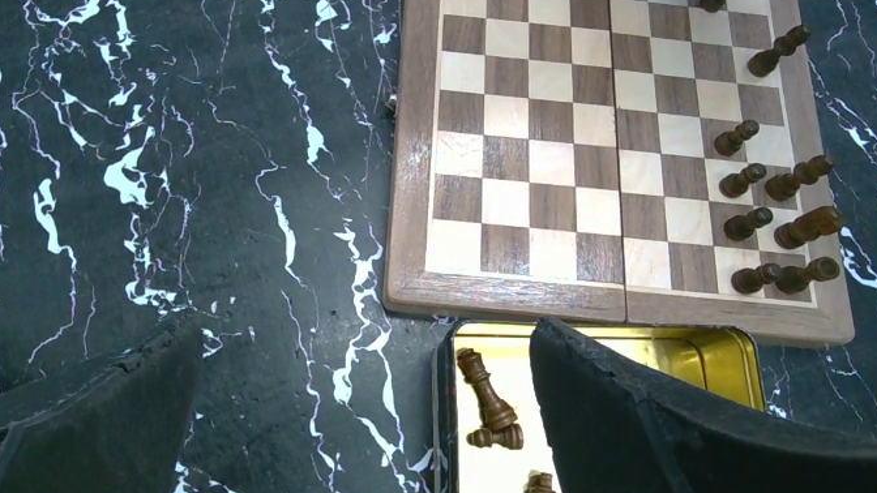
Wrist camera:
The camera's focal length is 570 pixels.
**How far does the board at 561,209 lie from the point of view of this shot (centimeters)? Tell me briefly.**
The depth is 35.0 cm.

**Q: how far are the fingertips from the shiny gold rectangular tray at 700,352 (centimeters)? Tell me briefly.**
Distance is 27.7 cm.

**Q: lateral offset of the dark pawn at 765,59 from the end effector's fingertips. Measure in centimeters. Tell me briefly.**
26.9 cm right, roughly.

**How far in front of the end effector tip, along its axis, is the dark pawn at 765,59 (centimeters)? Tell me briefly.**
I'd say 26.6 cm.

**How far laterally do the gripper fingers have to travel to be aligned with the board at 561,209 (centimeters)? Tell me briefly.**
11.9 cm right, approximately.

